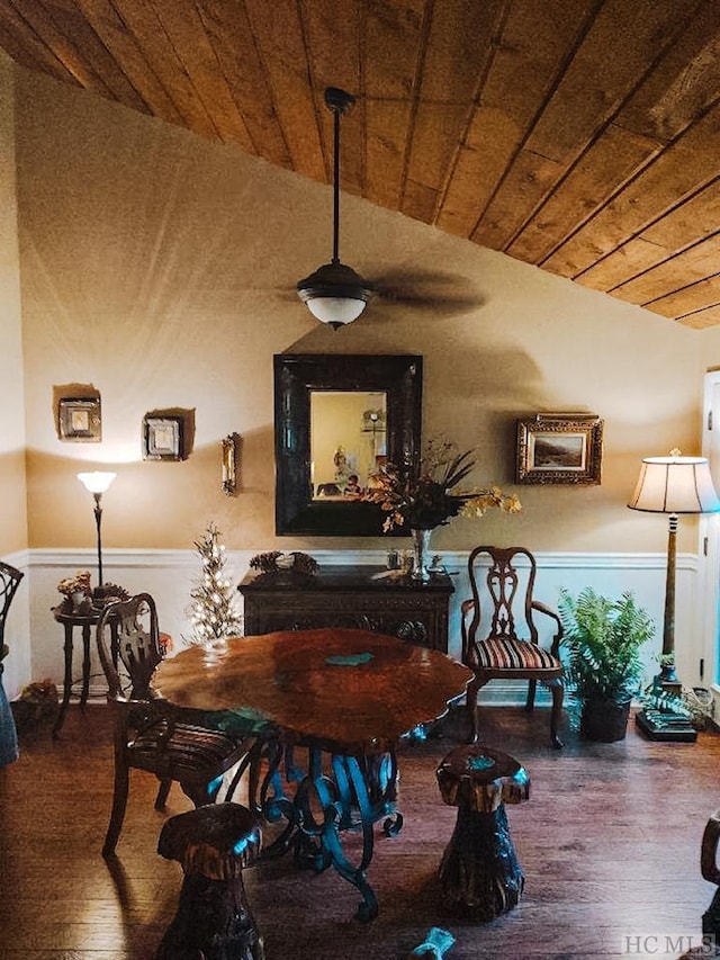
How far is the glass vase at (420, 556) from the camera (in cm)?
394.5
